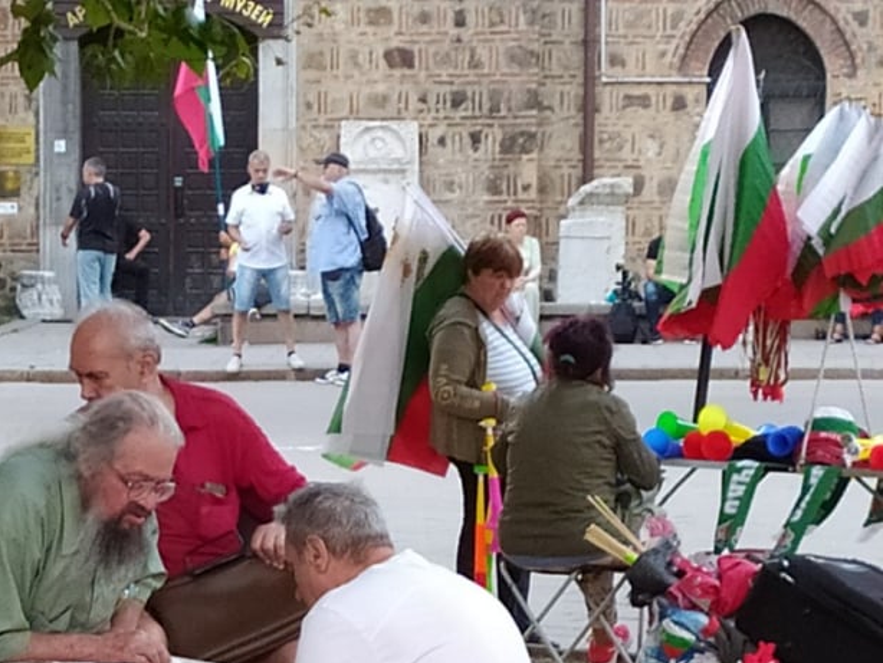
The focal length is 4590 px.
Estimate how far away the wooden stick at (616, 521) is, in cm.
1648.0
